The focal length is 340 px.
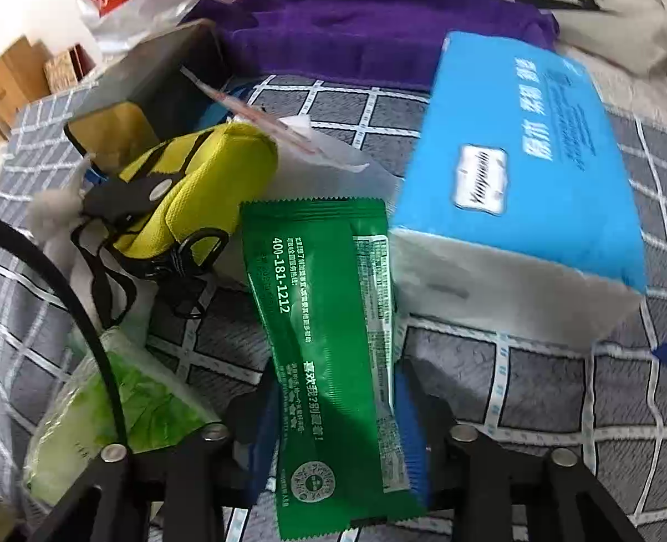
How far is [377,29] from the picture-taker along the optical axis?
0.871ft

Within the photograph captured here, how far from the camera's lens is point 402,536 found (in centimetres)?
9.3

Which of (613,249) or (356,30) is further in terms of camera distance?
(356,30)

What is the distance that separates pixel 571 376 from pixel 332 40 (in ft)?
0.791

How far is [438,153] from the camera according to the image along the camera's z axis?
0.105m

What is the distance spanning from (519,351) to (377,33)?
0.292 meters

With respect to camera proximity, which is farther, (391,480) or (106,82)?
(106,82)

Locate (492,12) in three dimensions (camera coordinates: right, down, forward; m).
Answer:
(0.170, -0.282, 0.261)

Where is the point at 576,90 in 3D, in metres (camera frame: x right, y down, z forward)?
(0.112, -0.085, 0.112)

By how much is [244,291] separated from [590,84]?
201mm

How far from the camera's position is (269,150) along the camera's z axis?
11.1cm

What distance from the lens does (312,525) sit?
9.0 cm

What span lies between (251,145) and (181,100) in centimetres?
13.9

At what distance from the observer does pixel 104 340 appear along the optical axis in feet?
0.305

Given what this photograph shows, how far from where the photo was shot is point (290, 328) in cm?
10.9

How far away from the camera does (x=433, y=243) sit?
0.305 ft

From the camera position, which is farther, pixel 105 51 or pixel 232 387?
pixel 105 51
